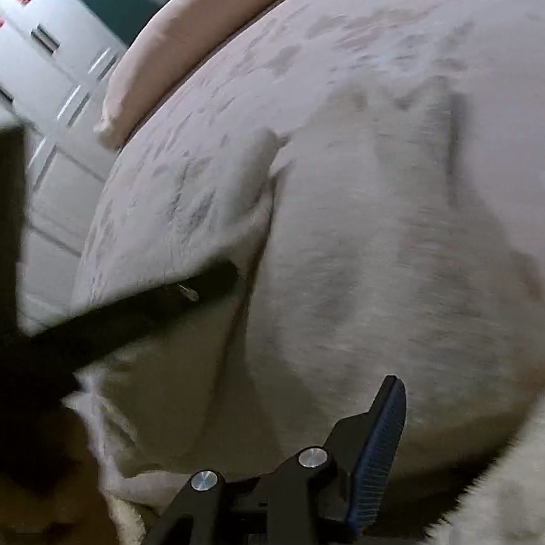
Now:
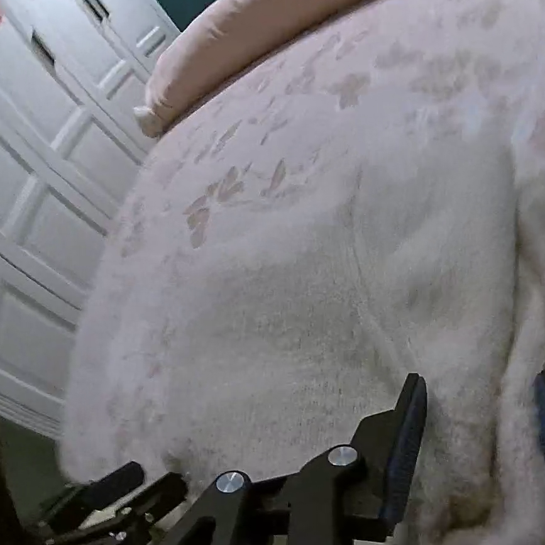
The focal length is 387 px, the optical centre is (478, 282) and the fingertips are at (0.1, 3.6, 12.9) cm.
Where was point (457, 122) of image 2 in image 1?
[372, 63]
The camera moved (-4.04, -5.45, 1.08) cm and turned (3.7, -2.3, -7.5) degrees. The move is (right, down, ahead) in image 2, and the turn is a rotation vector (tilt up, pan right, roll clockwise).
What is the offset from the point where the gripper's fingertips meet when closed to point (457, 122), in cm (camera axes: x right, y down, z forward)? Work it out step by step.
Same point in image 1: (372, 63)
Lens distortion: too large to triangulate
Estimated depth ~ 30.3 cm
Right of the camera ~ -1.7 cm
Down from the camera ~ -13.3 cm
Offset = (right, down, depth) - fingertips = (-1.7, -13.3, 30.3) - (0.1, 3.6, 12.9) = (-1.8, -16.9, 17.4) cm
Between the fingers? no
